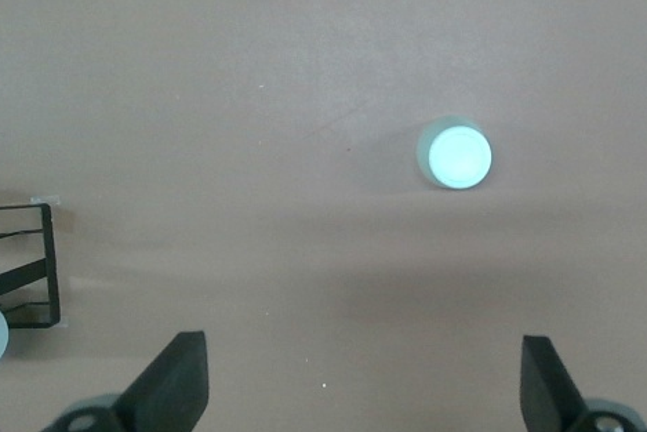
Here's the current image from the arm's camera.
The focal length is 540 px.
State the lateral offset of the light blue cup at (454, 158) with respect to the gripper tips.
Right: 5.8 cm
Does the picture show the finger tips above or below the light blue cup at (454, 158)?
Below
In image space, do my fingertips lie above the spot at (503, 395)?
Yes
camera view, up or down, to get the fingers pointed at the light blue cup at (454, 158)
Up
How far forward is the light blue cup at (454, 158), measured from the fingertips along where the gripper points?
31.7 cm
